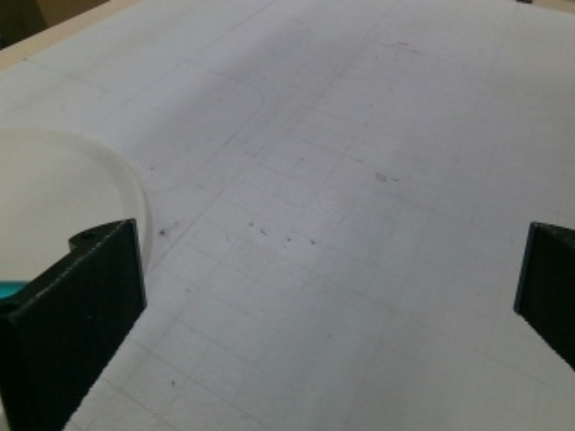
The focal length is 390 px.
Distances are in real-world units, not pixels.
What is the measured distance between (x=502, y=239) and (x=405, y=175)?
7.5 cm

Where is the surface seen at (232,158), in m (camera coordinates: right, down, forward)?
(-0.039, -0.040, 0.279)

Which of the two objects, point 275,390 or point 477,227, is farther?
point 477,227

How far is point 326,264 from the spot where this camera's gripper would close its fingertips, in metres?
0.111

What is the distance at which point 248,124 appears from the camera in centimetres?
30.7

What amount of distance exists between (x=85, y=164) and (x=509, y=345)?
0.270 metres

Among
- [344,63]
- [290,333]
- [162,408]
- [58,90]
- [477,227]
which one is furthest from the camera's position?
[344,63]

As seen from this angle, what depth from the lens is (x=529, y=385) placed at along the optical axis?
0.590ft

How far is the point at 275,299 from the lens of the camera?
206 mm

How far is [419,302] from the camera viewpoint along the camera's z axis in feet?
0.680

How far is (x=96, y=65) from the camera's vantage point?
360 millimetres

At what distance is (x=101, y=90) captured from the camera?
1.093ft

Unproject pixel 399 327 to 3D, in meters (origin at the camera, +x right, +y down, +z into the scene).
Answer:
(0.057, 0.057, 0.197)

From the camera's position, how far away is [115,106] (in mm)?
318

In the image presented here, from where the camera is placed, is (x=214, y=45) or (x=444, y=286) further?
(x=214, y=45)

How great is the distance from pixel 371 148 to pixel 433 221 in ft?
0.256

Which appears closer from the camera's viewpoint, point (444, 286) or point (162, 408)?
point (162, 408)

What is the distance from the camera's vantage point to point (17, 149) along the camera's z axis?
26.3 cm

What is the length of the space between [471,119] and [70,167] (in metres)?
0.306

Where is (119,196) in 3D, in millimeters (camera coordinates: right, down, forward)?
(-102, -11, 239)

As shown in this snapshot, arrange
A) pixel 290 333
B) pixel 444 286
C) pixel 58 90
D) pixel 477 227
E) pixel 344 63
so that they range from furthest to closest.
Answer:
pixel 344 63 > pixel 58 90 > pixel 477 227 > pixel 444 286 > pixel 290 333

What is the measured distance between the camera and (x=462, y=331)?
19.7 cm

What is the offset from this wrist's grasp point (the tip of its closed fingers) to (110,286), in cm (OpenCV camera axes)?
(-4.8, 0.7, -3.2)

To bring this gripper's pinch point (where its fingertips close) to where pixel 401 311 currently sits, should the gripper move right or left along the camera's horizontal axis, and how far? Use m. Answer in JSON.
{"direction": "right", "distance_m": 0.049}

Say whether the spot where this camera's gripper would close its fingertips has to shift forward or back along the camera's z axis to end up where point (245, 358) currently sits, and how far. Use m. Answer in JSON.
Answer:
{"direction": "forward", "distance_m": 0.071}

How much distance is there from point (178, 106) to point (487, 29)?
0.364 m

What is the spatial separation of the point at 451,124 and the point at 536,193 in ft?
0.282
